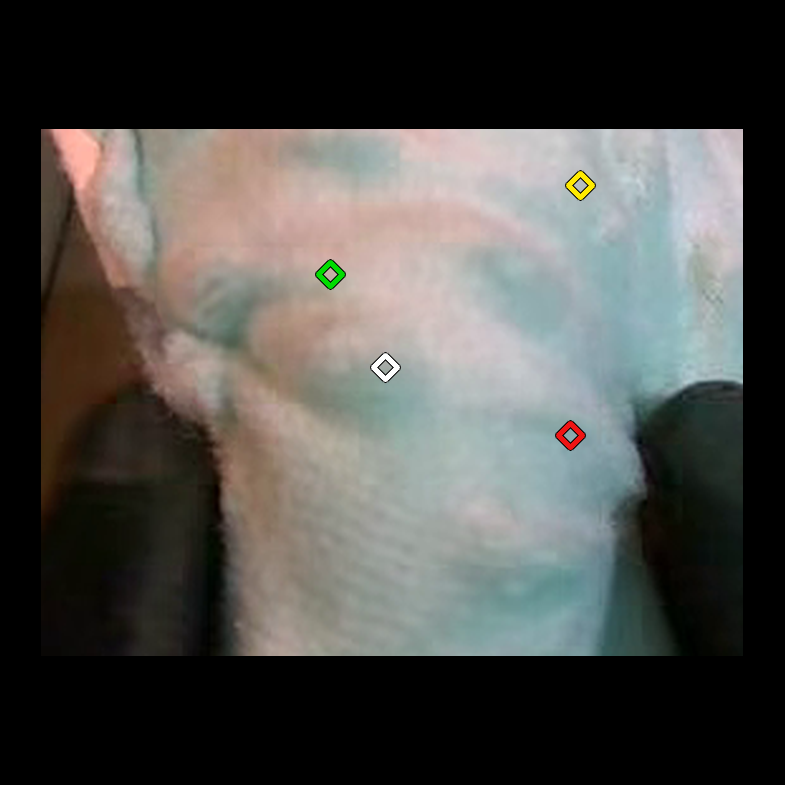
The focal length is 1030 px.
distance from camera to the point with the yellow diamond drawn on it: 98 mm
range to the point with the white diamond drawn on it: 72 mm
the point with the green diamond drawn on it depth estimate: 79 mm
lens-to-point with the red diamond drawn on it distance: 77 mm
